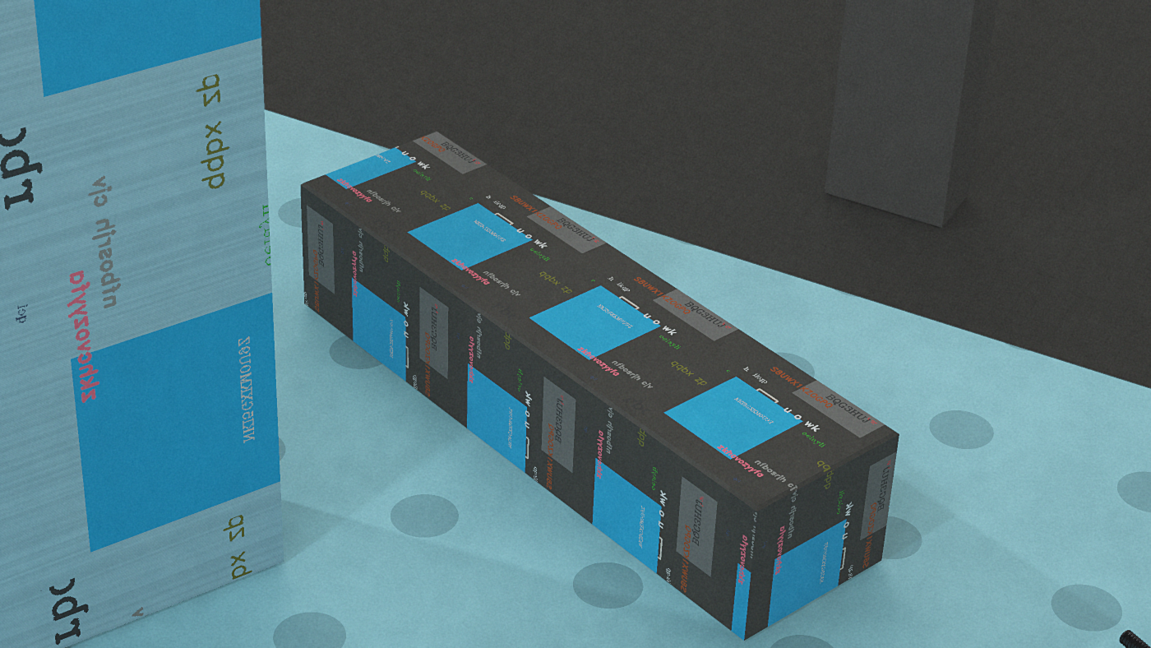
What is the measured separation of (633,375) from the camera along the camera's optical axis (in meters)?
0.58

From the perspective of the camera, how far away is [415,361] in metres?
0.64

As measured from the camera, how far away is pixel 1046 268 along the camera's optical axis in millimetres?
2321

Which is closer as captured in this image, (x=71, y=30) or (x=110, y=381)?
(x=71, y=30)

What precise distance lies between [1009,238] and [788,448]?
1.84m

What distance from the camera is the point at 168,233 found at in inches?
20.21

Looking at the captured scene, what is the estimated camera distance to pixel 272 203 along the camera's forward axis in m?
0.72

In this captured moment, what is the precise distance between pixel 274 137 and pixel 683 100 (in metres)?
1.84

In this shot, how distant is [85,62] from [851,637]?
0.22m

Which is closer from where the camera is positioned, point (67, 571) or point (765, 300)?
point (67, 571)

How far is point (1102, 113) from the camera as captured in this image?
257.7 centimetres

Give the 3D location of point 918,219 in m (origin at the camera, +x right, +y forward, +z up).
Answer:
(0.338, 2.376, 0.103)

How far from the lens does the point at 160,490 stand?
54.9 centimetres

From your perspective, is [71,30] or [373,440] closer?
[71,30]

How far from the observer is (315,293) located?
0.67 meters

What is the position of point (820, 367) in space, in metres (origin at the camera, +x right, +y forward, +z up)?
(0.067, 0.659, -0.012)

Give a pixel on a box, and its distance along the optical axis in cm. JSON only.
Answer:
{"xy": [601, 381], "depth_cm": 58.1}
